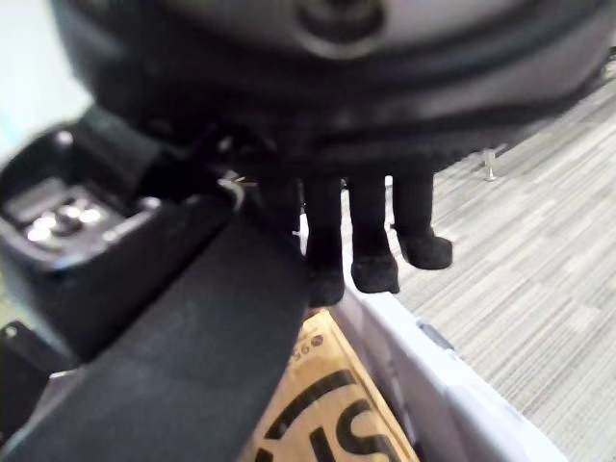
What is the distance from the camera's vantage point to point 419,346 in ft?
0.586

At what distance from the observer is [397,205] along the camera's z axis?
104mm

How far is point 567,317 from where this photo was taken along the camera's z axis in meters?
0.652

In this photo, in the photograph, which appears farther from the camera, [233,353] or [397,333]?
[397,333]

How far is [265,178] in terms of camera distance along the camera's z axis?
0.073 m

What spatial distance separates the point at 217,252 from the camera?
0.206 ft

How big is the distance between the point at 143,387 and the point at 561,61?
3.81 inches

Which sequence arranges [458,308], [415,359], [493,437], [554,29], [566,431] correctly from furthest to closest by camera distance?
[458,308] → [566,431] → [415,359] → [493,437] → [554,29]

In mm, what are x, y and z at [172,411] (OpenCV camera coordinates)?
(-25, 31, 51)

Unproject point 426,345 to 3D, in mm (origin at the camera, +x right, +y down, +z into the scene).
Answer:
(70, 67, 182)

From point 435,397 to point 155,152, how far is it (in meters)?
0.173

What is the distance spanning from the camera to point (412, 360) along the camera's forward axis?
17.3 centimetres

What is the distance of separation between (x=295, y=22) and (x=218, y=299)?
0.053 m

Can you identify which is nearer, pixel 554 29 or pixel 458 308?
pixel 554 29

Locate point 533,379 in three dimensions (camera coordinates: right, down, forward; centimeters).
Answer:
(44.2, 28.5, 58.4)

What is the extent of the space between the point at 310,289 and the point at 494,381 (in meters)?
0.692

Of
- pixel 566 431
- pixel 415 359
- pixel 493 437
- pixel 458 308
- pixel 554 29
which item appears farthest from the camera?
pixel 458 308

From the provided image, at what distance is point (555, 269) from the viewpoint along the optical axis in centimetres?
75.0

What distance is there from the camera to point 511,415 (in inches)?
5.58

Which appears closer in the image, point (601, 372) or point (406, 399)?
point (406, 399)

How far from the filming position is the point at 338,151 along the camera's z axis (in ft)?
0.203

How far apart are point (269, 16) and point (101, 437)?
70 millimetres

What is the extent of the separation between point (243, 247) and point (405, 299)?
2.756ft
